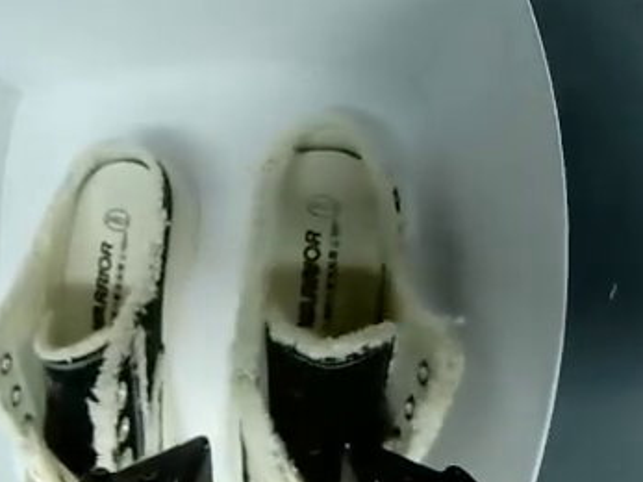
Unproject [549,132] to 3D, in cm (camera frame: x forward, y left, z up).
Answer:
(10.6, -7.2, 3.7)

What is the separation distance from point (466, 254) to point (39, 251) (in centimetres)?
21.4

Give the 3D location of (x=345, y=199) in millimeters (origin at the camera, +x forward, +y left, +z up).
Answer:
(207, -13, 22)

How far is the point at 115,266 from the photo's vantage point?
0.193 meters

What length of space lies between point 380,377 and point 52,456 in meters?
0.169

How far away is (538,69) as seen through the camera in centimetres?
10.8

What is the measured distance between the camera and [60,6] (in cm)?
14.3

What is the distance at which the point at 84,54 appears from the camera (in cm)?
19.8

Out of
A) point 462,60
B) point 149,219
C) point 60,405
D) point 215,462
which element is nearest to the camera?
point 60,405

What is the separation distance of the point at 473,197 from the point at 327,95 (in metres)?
0.121

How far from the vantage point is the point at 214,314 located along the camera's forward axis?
0.725 ft

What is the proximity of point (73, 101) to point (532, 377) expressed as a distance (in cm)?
30.0

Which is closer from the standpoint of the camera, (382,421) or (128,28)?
(382,421)

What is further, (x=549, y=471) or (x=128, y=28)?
(x=549, y=471)

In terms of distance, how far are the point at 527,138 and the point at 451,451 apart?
5.32 inches

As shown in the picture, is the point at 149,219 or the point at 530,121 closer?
the point at 530,121

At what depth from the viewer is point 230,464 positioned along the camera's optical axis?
212 millimetres

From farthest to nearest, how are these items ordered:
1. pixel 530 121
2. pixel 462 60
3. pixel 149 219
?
pixel 149 219, pixel 462 60, pixel 530 121

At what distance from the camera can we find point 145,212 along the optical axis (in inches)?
7.56

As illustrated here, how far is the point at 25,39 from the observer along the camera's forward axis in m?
0.161

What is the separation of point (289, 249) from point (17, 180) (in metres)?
0.202

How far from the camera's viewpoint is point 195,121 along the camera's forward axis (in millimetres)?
230

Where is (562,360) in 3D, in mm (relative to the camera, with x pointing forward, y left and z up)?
(243, -182, -79)
